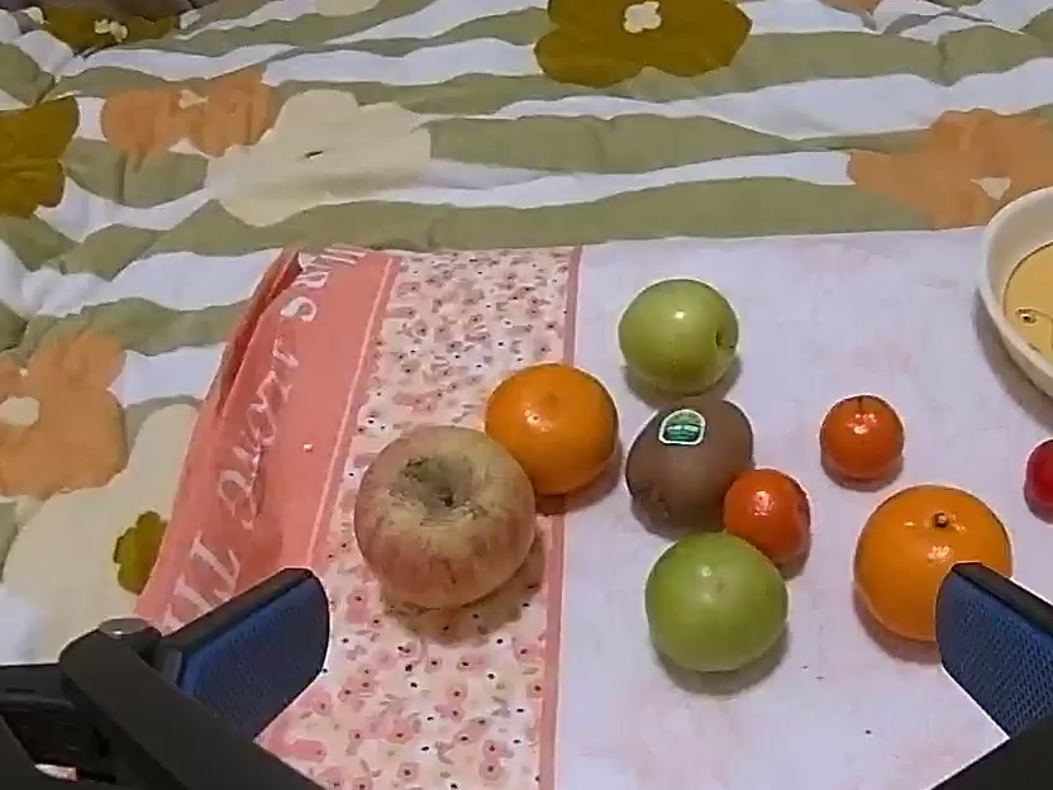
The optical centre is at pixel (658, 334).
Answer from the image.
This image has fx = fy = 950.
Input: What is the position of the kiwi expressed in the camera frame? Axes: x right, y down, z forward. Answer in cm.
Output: (2.2, 3.9, 38.9)
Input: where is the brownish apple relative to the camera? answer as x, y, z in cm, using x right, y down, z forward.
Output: (-7.1, 5.6, 35.4)
